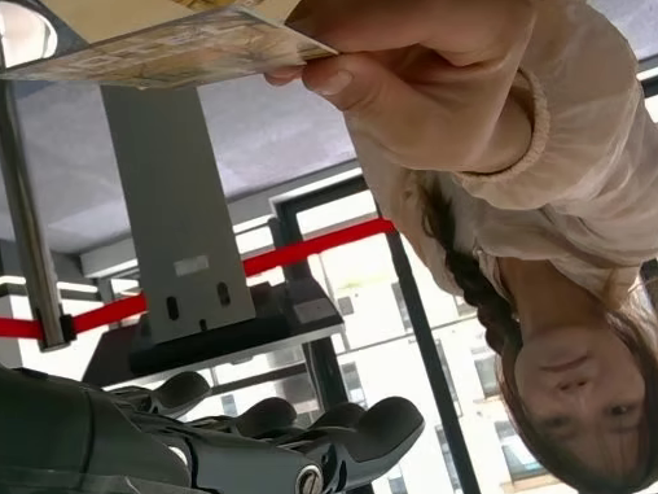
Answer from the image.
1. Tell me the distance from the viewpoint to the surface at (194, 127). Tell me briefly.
Somewhere near 110.4 cm.
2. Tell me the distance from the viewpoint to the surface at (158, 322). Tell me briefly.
Somewhere near 100.6 cm.
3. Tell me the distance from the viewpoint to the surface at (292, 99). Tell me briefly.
Somewhere near 239.0 cm.
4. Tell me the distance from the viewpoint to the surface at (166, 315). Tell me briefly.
Somewhere near 101.1 cm.
